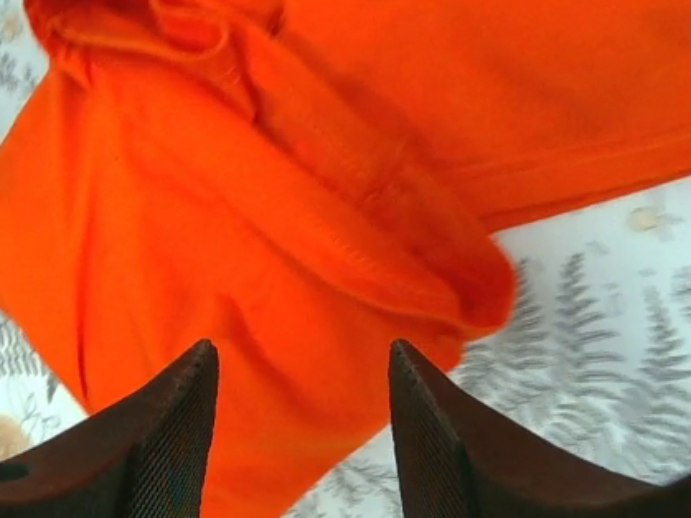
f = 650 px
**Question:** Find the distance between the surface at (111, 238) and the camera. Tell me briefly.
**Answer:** 27.7 centimeters from the camera.

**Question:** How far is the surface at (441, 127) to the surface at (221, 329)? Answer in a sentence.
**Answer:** They're about 11.8 centimeters apart.

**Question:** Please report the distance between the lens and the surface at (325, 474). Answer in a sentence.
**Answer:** I'd estimate 28.4 centimeters.

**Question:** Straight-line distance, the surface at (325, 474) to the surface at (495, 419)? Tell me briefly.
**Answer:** About 20.1 centimeters.

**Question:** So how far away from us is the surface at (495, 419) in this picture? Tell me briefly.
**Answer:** Depth: 9.8 centimeters.

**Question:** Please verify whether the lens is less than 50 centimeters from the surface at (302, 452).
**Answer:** Yes

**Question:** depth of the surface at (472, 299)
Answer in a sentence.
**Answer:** I'd say 24.2 centimeters.

